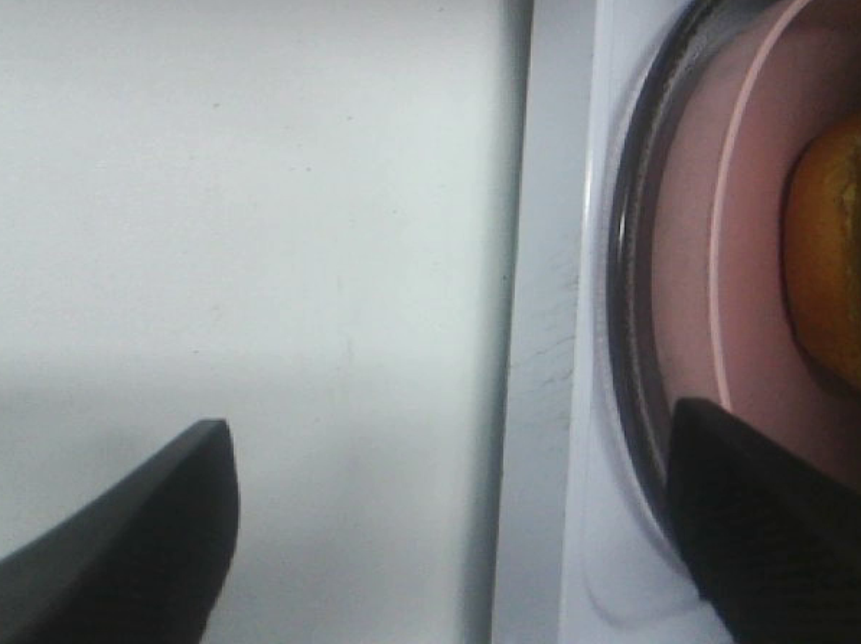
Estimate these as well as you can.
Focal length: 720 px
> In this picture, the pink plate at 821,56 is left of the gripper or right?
Right.
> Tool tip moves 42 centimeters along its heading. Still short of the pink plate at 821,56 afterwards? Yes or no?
No.
